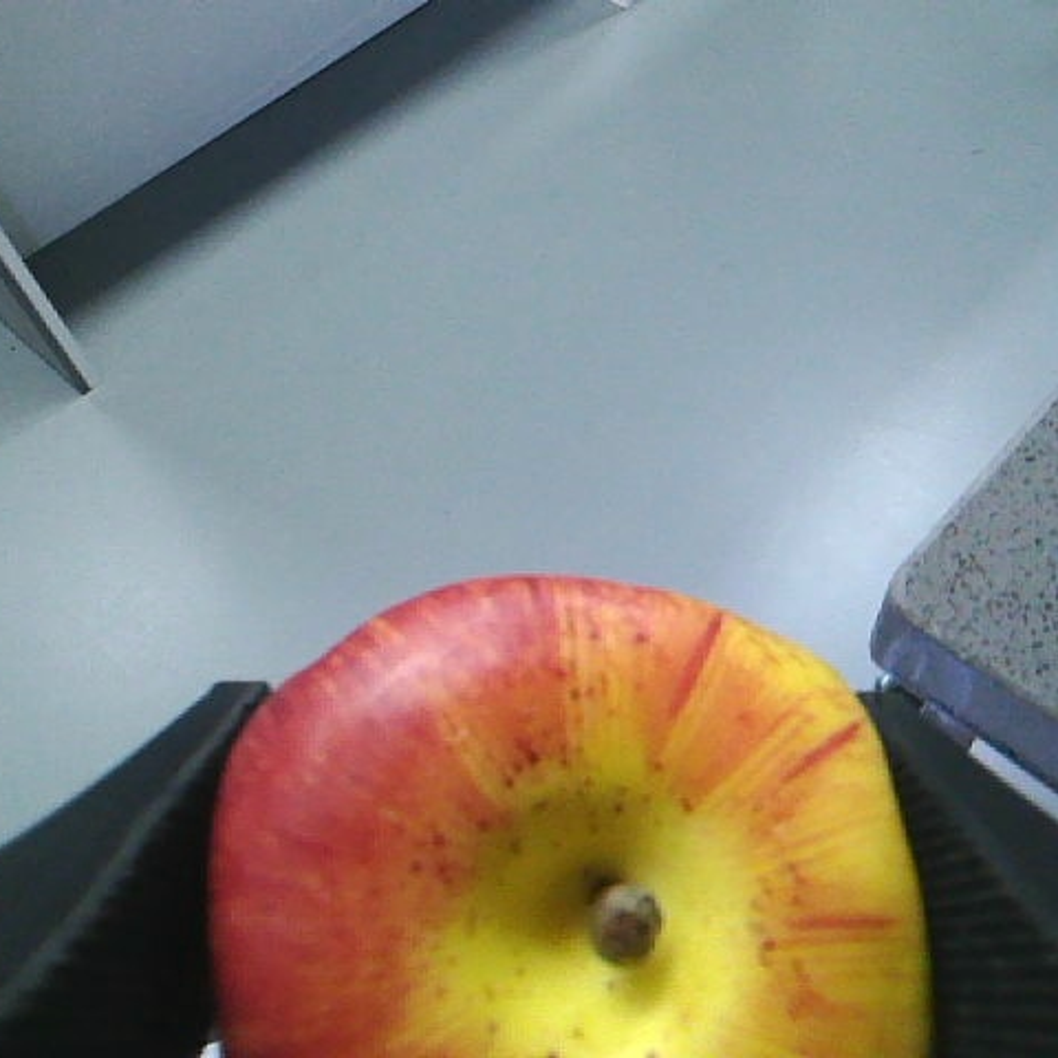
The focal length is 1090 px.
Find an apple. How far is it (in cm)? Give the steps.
Pixel: (558, 816)
Edge pixels: (217, 816), (898, 816)
Apparent size = 898 − 217 = 681 px
True size ≈ 5.8 cm
Distance = focal length × true size ÷ apparent size = 1090 × 5.8 ÷ 681 = 9.3 cm
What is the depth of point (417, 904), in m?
0.09
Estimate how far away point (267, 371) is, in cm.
151.9
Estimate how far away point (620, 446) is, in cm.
140.8
